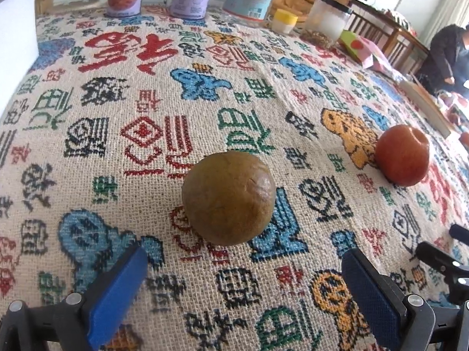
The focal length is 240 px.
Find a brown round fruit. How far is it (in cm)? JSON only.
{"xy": [228, 197], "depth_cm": 10.1}
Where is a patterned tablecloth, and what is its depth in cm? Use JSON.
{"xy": [154, 88], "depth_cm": 19.1}
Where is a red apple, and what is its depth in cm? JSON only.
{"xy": [403, 155], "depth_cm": 18.9}
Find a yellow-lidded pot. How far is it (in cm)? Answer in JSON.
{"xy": [285, 20], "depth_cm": 38.3}
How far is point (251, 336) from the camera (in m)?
0.10
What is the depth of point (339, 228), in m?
0.16
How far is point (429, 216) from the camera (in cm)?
21.0
